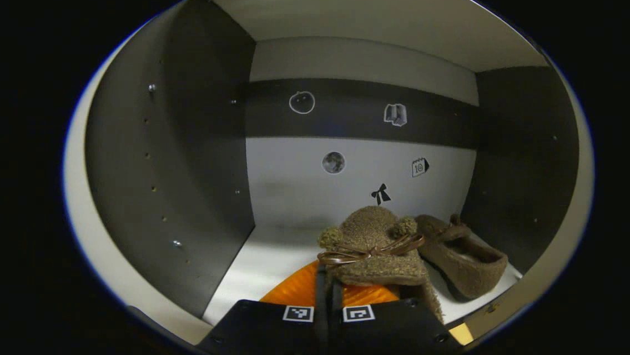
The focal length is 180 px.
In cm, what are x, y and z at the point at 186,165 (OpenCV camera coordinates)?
(-13.2, -1.4, 14.7)

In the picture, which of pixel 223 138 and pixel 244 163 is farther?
pixel 244 163

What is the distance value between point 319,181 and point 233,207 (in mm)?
156

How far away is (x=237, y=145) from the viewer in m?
0.27

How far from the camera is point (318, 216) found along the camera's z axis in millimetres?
337

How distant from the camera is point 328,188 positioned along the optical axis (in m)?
0.32

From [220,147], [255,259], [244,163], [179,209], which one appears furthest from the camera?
[244,163]

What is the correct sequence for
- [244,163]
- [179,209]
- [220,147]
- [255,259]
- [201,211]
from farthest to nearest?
[244,163] > [255,259] > [220,147] > [201,211] > [179,209]

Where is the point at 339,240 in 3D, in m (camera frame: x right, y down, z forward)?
(0.019, 0.055, 0.128)

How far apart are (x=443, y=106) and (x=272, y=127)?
325 millimetres

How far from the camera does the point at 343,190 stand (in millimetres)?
317

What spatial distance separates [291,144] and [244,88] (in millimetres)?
142

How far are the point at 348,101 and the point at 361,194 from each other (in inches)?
7.46

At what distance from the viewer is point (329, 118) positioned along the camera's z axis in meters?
0.28

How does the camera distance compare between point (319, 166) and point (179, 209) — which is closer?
point (179, 209)

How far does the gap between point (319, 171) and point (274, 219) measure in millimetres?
146

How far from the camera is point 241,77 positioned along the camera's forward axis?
0.23 metres

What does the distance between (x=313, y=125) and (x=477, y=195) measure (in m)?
0.39

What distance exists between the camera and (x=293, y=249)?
0.28 meters

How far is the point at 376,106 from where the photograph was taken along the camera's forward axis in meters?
0.26

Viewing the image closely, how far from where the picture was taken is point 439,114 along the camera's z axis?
25.8 cm

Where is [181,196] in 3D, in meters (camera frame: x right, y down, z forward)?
(-0.133, 0.021, 0.138)

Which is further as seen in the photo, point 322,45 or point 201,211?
point 322,45
